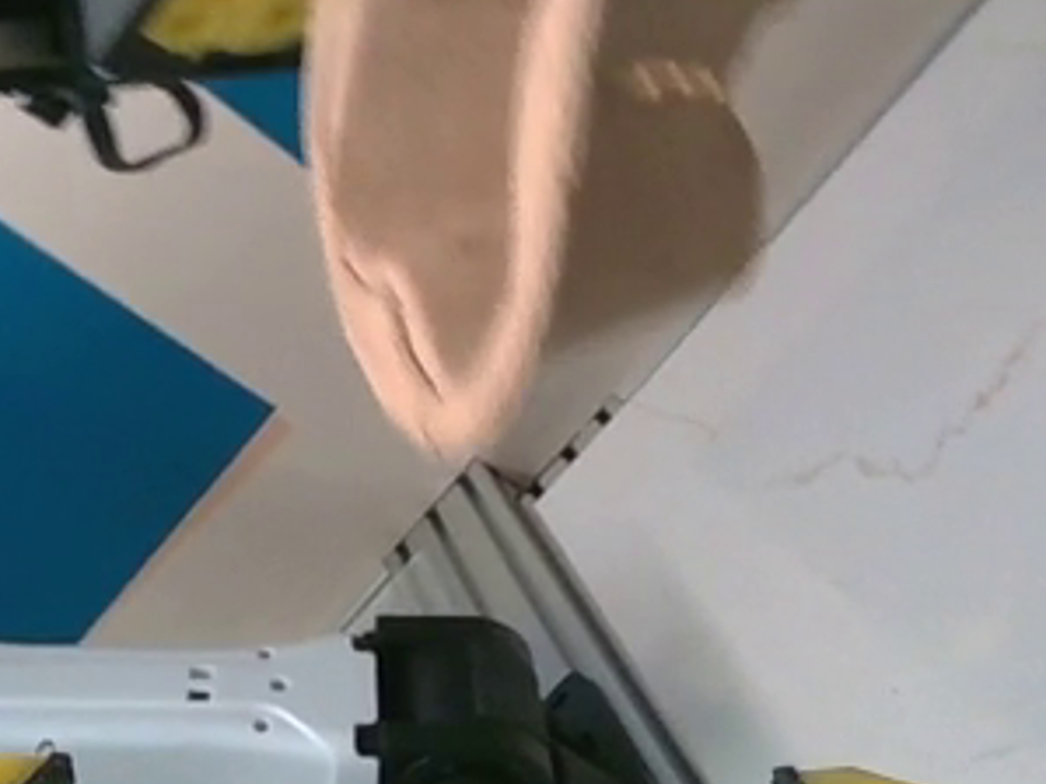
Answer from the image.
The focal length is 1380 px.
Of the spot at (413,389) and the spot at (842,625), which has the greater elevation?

the spot at (413,389)

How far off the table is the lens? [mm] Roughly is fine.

432 mm

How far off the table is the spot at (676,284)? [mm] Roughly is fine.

341 mm

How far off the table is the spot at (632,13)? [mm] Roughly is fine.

370 mm

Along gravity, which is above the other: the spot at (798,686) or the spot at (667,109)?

the spot at (667,109)

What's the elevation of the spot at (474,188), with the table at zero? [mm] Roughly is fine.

353 mm

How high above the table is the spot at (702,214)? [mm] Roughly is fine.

344 mm

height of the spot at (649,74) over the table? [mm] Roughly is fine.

363 mm

